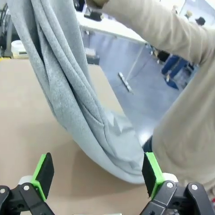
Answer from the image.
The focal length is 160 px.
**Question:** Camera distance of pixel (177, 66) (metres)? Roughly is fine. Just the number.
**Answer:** 3.22

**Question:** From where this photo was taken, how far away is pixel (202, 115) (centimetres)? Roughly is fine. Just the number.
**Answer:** 46

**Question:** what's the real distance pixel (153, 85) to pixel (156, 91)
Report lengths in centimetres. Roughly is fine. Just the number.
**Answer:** 16

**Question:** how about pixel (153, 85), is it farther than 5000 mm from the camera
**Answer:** No

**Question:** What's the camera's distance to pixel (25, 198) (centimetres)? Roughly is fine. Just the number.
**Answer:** 7

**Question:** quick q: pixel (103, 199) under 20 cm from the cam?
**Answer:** No

